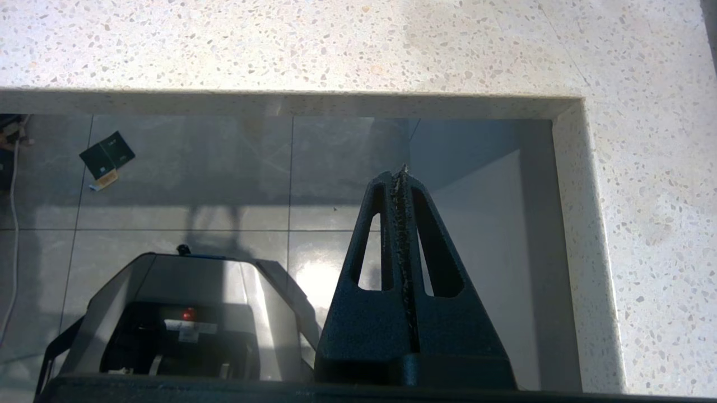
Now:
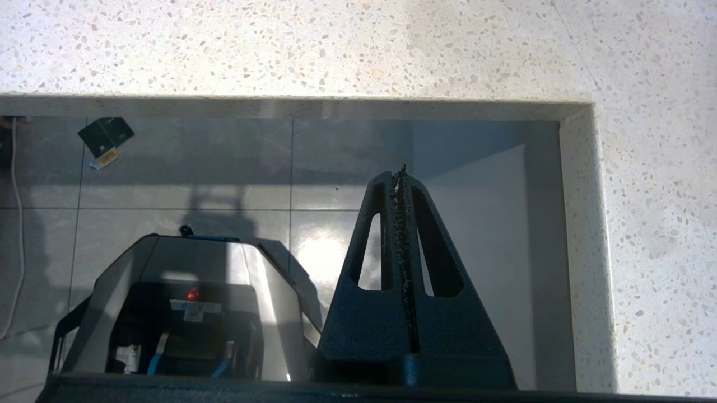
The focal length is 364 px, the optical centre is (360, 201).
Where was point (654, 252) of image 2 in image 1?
[651, 238]
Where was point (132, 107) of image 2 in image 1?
[139, 103]
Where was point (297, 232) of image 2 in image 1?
[295, 252]
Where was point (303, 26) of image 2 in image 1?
[306, 27]
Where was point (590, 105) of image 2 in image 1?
[580, 99]
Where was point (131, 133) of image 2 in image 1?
[132, 155]
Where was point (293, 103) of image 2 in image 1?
[295, 99]
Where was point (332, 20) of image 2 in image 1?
[333, 21]
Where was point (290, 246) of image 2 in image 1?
[288, 267]
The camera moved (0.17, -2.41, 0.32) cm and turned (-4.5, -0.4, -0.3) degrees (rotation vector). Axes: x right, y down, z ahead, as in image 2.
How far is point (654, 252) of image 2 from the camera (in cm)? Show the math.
Match in image 1: (651, 238)
Lens distortion: small
With the camera's turn undone = (651, 238) rotated by (4.5, 0.4, 0.3) degrees = (654, 211)
Disparity in y = 211 - 252 = -41 px
Pixels from centre = 211 - 201 = 10 px
Depth = (focal length * move down - pixels from centre * move ahead) / disparity = (364 * (-2.41) - 10 * 0.32) / (-41) = (-877.24 - 3.2) / (-41) = -880.44 / (-41) = 21.5 cm
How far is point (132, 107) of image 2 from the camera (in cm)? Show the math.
Match in image 1: (139, 103)
Lens distortion: small
With the camera's turn undone = (139, 103) rotated by (4.5, 0.4, 0.3) degrees = (138, 71)
Disparity in y = 71 - 107 = -36 px
Pixels from centre = 71 - 201 = -130 px
Depth = (focal length * move down - pixels from centre * move ahead) / disparity = (364 * (-2.41) - (-130) * 0.32) / (-36) = (-877.24 - (-41.6)) / (-36) = -835.64 / (-36) = 23.2 cm
